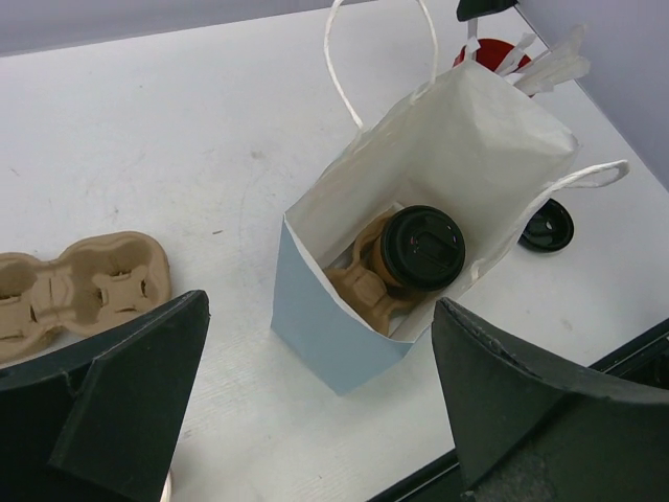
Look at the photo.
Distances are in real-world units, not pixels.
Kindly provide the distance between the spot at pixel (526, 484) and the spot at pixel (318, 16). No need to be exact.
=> 776 mm
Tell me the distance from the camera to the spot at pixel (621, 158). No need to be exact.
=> 692 mm
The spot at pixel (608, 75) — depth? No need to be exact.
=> 761 mm
